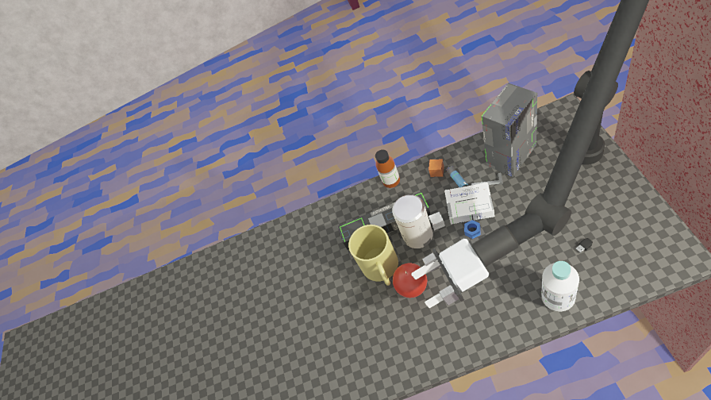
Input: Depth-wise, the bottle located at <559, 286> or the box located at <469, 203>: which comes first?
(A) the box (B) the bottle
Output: (B)
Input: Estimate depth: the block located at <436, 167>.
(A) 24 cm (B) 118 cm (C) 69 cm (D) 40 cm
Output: (B)
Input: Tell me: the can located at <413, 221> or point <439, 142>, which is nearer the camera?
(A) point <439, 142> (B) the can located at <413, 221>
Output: (B)
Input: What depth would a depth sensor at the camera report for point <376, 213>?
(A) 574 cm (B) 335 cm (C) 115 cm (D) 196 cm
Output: (C)
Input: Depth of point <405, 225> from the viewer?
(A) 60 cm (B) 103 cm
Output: (B)
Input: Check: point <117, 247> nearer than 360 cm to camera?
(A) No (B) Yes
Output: (B)
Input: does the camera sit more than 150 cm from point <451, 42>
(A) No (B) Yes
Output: (B)
